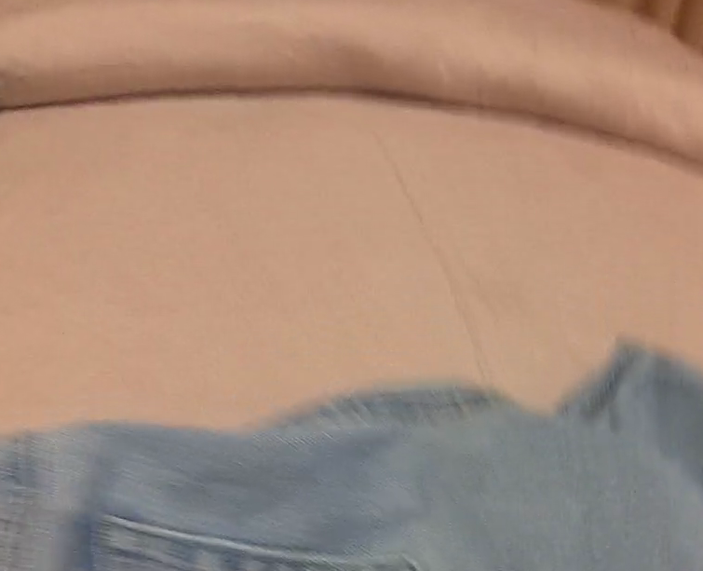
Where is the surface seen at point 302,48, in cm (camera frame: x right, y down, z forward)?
(-4.1, -20.9, 47.2)

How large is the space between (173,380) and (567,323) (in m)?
0.18

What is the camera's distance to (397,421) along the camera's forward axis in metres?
0.17

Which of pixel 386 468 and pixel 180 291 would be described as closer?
pixel 386 468

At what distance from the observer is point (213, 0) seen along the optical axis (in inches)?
18.83

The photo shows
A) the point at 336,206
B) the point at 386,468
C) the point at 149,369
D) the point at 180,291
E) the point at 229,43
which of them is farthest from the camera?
the point at 229,43

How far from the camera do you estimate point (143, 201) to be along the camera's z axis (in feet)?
1.04

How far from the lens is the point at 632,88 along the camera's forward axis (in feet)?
1.67

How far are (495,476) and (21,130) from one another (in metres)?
0.44

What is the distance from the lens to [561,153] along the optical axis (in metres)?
0.47

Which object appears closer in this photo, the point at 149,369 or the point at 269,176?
the point at 149,369

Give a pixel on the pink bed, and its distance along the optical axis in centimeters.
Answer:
(249, 251), 28.4 centimeters

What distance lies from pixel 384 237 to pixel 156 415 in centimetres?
16.2

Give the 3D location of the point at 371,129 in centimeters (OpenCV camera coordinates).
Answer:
(1.5, -12.3, 43.9)

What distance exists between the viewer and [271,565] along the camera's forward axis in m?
0.13

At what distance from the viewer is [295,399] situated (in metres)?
0.21

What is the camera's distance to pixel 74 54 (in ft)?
1.45

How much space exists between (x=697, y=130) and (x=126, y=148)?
0.53 meters
